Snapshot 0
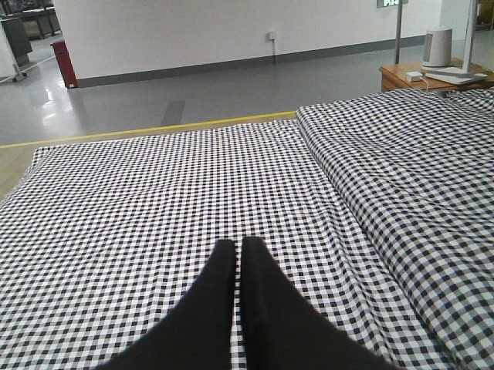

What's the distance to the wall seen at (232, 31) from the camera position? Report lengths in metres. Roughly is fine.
4.3 metres
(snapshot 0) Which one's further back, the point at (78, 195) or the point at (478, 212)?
the point at (78, 195)
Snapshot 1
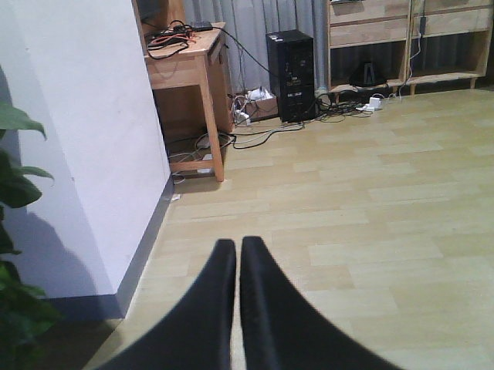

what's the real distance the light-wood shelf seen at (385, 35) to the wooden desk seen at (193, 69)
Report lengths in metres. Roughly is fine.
1.7 metres
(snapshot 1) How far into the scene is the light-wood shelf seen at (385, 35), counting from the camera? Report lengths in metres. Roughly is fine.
2.8 metres
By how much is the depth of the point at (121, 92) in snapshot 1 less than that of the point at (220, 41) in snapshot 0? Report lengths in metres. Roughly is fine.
2.9 metres
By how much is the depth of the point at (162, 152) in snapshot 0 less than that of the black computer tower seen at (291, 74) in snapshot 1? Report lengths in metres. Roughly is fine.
1.3 metres
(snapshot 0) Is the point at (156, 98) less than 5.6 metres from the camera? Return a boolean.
true
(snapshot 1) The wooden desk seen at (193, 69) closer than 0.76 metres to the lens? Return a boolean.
false
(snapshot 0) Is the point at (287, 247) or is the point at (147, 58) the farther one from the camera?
the point at (147, 58)
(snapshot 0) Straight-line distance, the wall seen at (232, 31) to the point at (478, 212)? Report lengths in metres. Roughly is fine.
4.0 metres
